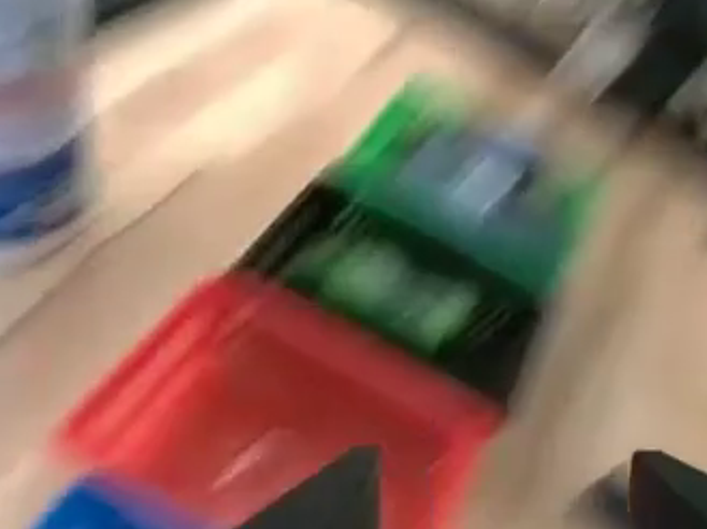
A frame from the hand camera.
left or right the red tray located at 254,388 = left
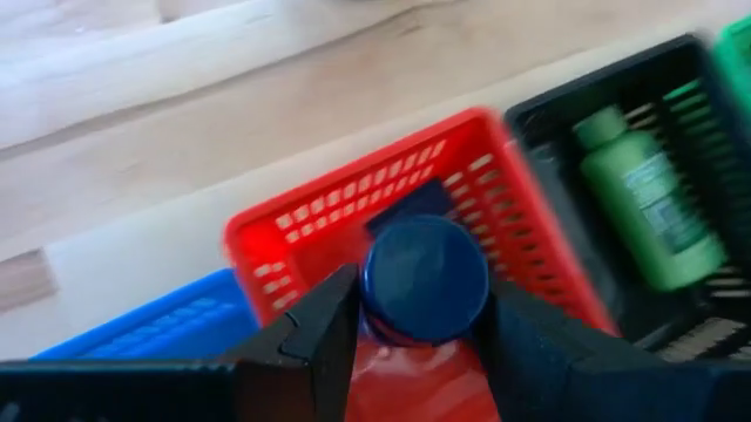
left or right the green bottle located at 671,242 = right
